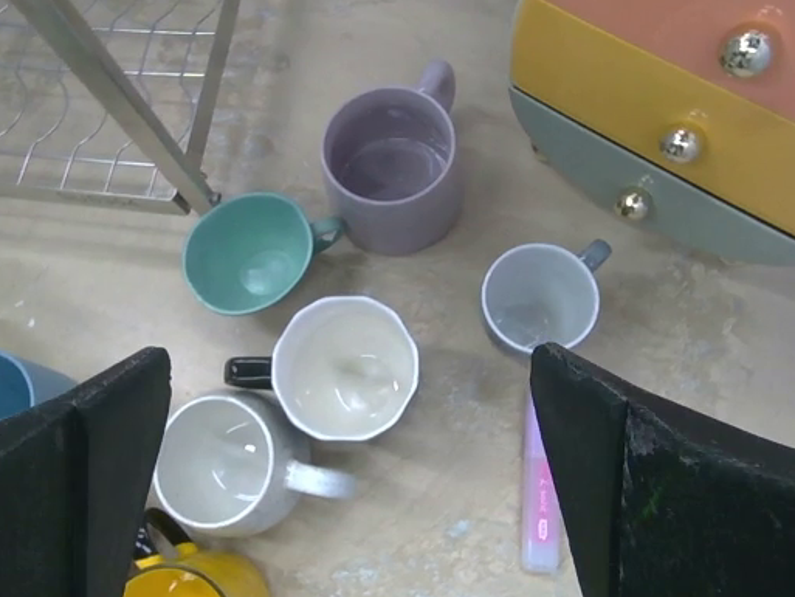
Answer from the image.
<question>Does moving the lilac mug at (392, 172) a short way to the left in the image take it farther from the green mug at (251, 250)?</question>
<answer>no</answer>
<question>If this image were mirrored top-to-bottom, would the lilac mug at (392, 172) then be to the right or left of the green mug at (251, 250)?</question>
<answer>right</answer>
